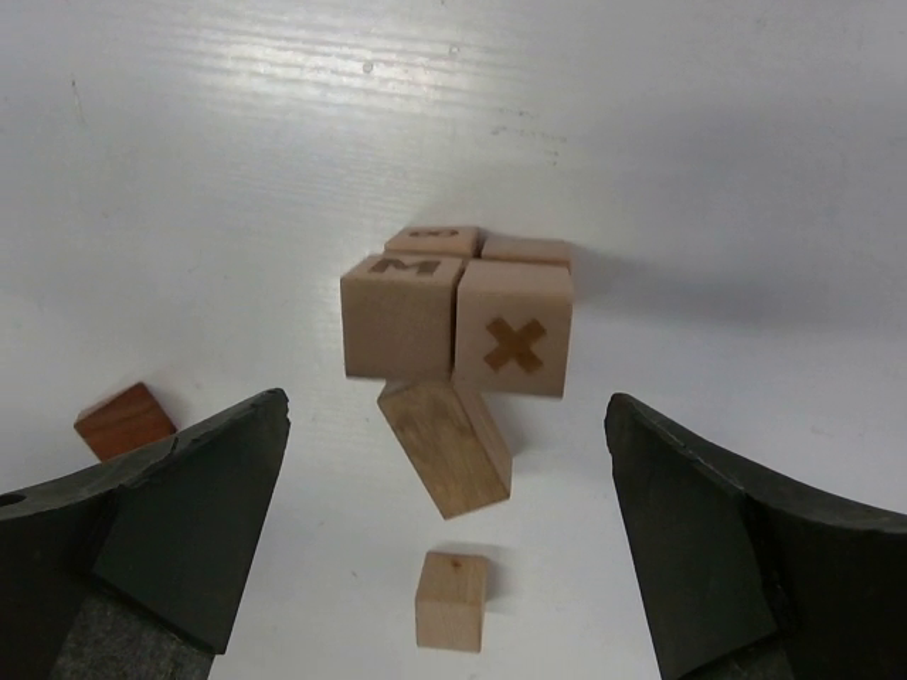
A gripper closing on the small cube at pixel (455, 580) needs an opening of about 3.0 cm.
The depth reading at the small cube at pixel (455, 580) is 25.2 cm.
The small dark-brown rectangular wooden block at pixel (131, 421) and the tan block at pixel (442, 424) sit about 13.9 cm from each other.
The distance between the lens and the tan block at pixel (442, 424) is 21.1 cm.
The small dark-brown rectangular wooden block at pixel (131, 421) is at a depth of 24.0 cm.
